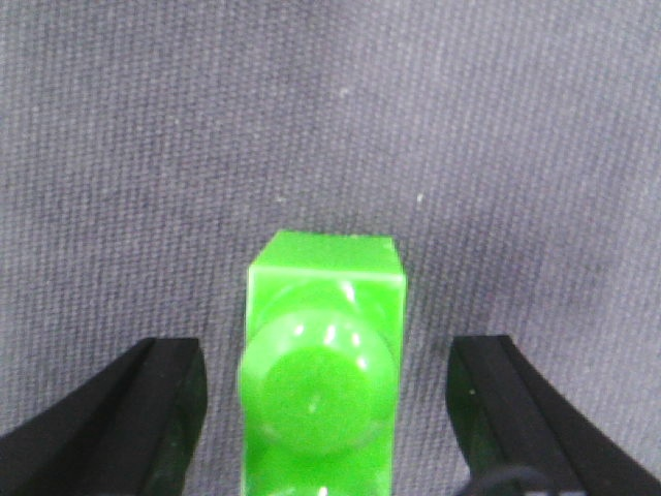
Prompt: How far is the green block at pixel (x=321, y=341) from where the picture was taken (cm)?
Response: 8.5

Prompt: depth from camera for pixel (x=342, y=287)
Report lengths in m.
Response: 0.098

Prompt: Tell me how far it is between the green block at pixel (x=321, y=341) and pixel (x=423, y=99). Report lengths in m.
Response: 0.068

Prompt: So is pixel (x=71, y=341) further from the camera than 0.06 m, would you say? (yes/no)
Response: yes

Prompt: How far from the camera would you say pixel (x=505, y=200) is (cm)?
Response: 12.7

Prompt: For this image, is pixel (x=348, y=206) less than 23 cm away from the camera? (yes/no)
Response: yes

